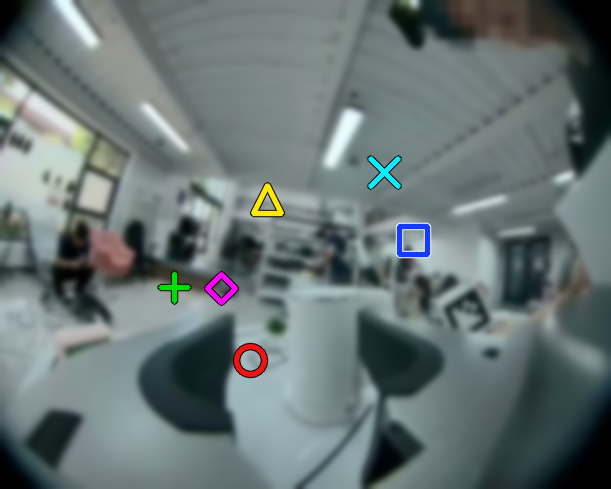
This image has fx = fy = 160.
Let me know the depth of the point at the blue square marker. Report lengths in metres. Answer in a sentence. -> The distance between the camera and the point at the blue square marker comes out to 4.86 meters.
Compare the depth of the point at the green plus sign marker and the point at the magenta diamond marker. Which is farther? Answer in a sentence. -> Comparing the point at the magenta diamond marker and the point at the green plus sign marker, the more distant object is the point at the magenta diamond marker.
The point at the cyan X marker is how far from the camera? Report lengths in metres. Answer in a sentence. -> Measured from the camera, the point at the cyan X marker is 2.74 meters away.
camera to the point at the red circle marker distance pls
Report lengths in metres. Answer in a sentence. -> Seen from the camera, the point at the red circle marker lies at a depth of 0.36 meters.
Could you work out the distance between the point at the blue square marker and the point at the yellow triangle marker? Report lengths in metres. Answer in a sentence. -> The vector from the point at the blue square marker to the point at the yellow triangle marker has a length of 5.00 meters.
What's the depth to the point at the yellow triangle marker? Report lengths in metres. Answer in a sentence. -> The z-distance from the camera to the point at the yellow triangle marker is 4.73 meters.
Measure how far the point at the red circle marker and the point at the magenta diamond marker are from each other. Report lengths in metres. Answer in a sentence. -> Taking depth into account, the point at the red circle marker and the point at the magenta diamond marker are 3.32 meters apart.
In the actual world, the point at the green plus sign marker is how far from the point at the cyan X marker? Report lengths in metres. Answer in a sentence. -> The estimated distance from the point at the cyan X marker to the point at the green plus sign marker is 4.51 meters.
